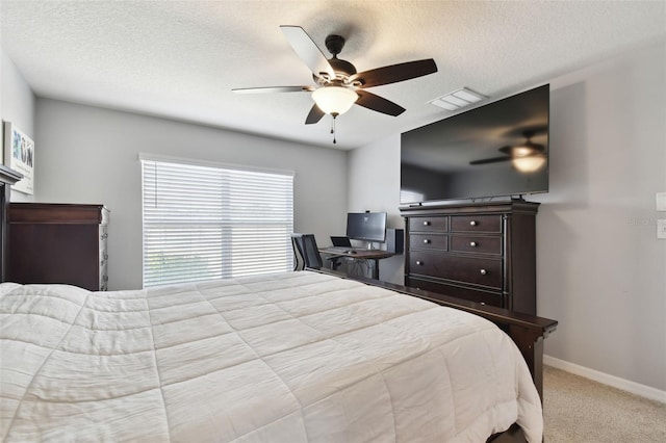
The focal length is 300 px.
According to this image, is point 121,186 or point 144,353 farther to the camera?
point 121,186

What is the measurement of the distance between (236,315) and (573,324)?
8.75ft

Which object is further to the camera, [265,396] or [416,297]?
[416,297]

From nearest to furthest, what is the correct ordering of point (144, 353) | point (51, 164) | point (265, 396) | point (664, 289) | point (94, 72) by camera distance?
point (265, 396), point (144, 353), point (664, 289), point (94, 72), point (51, 164)

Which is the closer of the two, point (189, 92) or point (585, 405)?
point (585, 405)

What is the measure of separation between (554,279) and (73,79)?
445 centimetres

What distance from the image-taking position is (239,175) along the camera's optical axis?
404 cm

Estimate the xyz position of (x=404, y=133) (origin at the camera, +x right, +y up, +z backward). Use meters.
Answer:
(0.83, 1.02, -3.45)

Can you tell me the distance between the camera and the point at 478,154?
2.75 metres

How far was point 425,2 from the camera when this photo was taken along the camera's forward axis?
1.66m

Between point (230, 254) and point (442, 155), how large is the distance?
9.42 feet

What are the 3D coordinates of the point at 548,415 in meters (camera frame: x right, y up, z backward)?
(1.33, -1.20, -1.83)

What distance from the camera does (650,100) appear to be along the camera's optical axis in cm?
209

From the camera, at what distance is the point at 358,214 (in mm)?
4434

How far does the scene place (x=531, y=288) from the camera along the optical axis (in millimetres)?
2562

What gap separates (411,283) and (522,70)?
2143mm

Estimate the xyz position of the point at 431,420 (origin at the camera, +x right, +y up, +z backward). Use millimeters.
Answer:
(300, -609, -906)

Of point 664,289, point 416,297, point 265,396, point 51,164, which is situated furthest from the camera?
point 51,164

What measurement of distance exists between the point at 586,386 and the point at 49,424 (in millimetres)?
3021

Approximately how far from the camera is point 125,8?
1.73m

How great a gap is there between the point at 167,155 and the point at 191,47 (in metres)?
1.77

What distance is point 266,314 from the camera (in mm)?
1320

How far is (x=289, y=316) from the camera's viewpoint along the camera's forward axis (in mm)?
1297
